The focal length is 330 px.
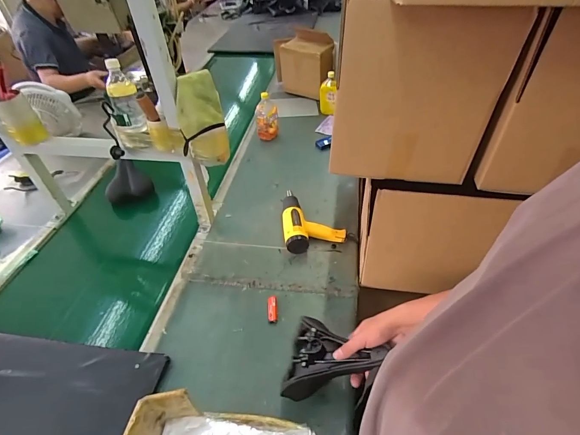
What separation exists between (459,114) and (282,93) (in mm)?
1350

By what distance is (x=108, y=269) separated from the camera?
140.0 centimetres

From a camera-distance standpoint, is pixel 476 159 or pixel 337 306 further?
pixel 337 306

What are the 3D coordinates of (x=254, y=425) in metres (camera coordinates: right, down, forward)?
(-0.068, 0.399, 0.639)

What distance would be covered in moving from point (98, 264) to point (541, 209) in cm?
149.6

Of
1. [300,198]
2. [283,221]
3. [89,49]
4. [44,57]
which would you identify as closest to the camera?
[283,221]

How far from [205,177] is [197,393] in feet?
2.096

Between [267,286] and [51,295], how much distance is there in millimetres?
905

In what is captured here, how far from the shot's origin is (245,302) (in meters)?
0.920

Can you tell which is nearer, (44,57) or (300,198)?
(300,198)

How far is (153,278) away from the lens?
1474mm

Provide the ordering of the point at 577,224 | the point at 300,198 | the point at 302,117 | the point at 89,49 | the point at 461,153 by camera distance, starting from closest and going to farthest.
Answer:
the point at 577,224, the point at 461,153, the point at 300,198, the point at 302,117, the point at 89,49

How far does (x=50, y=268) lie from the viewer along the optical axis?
1292 mm

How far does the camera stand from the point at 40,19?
5.914 feet

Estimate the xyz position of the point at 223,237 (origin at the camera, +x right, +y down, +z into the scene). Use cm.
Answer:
(-21.5, 6.6, 109.1)

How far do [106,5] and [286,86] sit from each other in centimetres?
89.7

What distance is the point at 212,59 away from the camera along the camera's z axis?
2424 millimetres

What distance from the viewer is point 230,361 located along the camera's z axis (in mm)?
803

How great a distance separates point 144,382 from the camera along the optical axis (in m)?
0.758

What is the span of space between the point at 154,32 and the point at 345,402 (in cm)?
92.9

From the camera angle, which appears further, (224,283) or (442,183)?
(224,283)

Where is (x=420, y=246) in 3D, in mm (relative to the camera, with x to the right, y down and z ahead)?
(308, 68, 767)

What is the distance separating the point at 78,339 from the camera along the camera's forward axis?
4.272 feet
